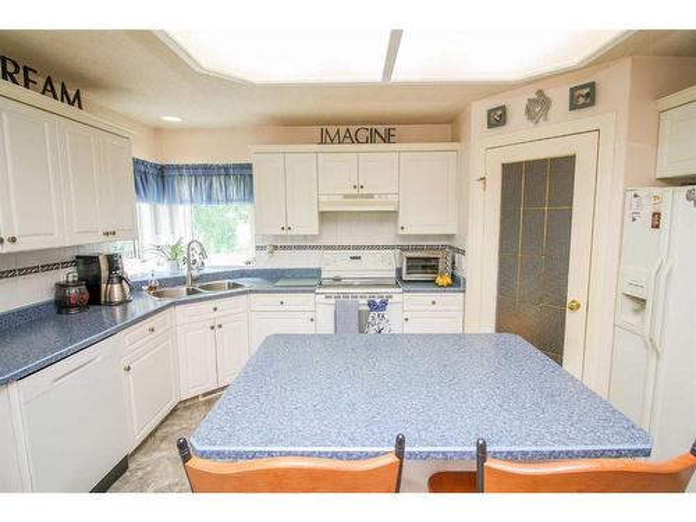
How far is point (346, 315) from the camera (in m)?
2.908
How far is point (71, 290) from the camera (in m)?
2.094
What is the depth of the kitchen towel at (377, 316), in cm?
292.2
